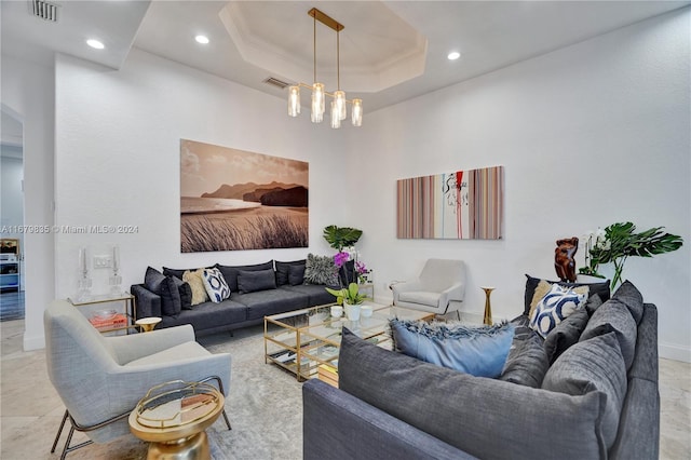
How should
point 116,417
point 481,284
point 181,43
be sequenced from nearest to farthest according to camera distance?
point 116,417
point 181,43
point 481,284

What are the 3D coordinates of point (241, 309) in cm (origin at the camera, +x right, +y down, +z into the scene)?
(-119, 91, 363)

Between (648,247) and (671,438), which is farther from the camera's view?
(648,247)

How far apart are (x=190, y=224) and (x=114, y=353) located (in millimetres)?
2288

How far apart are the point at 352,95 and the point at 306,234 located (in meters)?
2.39

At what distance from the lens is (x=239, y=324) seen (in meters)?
3.62

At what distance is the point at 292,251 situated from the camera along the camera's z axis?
5.23 meters

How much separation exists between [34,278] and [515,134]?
5.97m

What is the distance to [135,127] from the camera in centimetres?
372

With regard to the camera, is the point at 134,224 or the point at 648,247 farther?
the point at 134,224

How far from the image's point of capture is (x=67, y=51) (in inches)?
127

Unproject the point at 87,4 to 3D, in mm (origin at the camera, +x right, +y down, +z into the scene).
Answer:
(-2064, -1804, 2545)

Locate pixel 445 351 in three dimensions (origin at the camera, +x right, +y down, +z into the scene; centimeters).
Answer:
(36, 44, 116)

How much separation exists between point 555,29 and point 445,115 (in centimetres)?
162

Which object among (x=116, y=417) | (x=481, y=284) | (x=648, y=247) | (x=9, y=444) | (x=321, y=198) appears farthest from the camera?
(x=321, y=198)

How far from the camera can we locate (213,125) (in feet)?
14.3

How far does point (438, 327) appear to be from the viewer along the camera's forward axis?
132 cm

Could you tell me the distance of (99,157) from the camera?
11.5 ft

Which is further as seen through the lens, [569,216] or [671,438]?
[569,216]

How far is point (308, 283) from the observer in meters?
4.83

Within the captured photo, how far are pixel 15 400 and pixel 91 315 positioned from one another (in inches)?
40.7

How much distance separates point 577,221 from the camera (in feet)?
12.0

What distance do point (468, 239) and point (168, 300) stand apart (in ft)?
12.5
